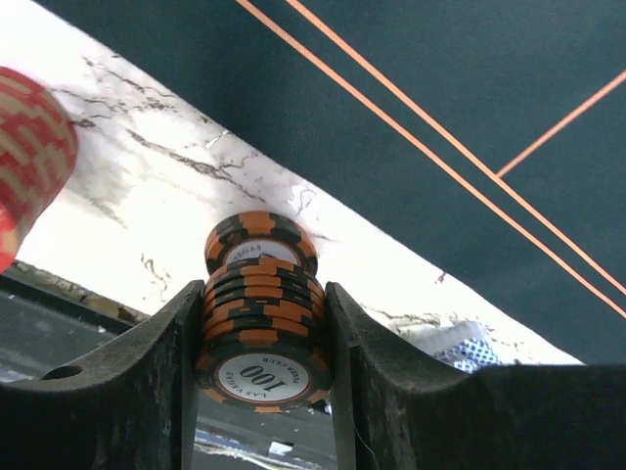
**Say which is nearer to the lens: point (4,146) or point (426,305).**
Point (4,146)

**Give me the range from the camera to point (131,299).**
0.173 metres

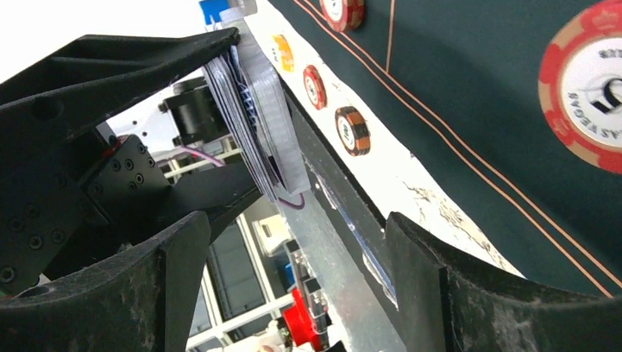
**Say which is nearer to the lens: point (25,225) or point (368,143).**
Point (25,225)

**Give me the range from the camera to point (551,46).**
0.094 metres

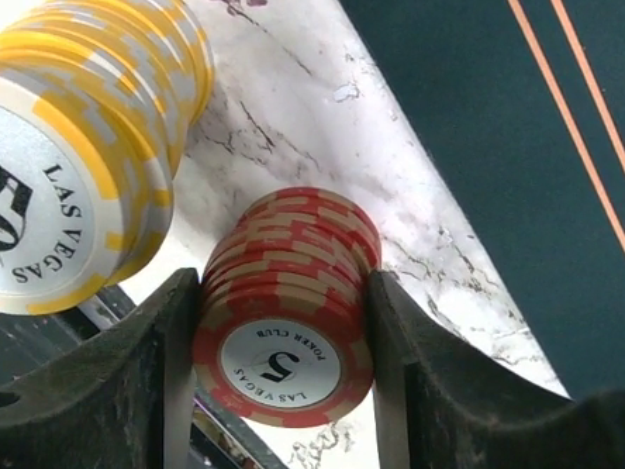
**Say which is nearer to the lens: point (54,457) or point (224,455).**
Point (54,457)

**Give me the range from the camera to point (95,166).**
0.079 metres

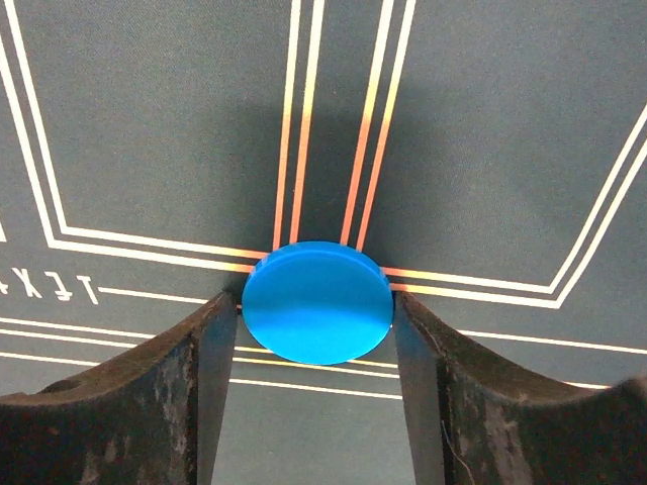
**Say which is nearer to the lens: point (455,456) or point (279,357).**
Point (455,456)

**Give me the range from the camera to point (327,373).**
0.171 metres

